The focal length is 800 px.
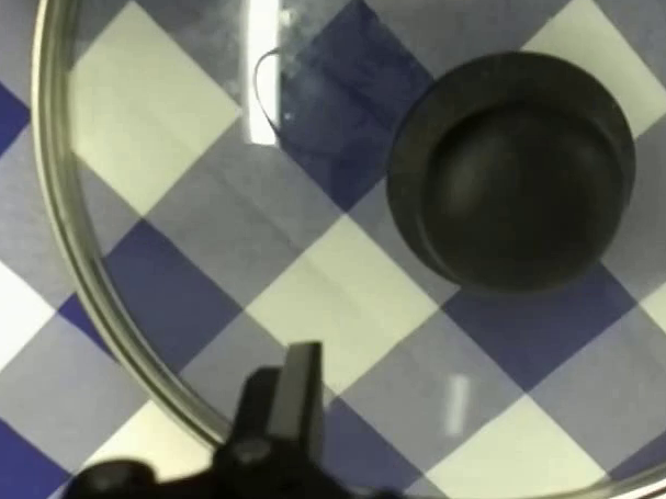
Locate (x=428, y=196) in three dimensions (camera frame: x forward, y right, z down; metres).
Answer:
(0.194, 0.023, -0.013)

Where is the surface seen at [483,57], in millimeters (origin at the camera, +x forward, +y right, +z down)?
(216, 40, -51)

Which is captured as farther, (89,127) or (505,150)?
(89,127)

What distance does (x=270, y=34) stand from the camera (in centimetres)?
21.9

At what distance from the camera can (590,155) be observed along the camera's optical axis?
0.602ft

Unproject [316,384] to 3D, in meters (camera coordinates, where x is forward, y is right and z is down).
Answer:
(0.140, -0.003, 0.024)

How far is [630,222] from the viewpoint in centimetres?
22.8

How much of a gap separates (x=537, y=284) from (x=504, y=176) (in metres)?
0.030

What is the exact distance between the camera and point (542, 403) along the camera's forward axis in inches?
9.80

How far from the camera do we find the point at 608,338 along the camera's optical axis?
0.240 m

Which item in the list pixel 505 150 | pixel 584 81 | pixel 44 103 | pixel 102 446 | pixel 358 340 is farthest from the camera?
pixel 102 446

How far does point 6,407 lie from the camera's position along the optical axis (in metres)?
0.266

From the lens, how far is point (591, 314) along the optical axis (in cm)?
23.8

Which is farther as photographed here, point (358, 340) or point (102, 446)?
point (102, 446)

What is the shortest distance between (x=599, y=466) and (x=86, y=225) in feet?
0.582

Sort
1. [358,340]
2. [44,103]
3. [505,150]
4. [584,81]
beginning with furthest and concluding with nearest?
[358,340], [44,103], [584,81], [505,150]

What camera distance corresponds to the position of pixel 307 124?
22.7 cm

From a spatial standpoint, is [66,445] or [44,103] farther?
[66,445]

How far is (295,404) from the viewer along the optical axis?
13.1cm

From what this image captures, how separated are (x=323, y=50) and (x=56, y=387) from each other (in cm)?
13.7

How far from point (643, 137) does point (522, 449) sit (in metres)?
0.105

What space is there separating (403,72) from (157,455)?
14.7 centimetres

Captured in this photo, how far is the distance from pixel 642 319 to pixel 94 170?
16.7 centimetres
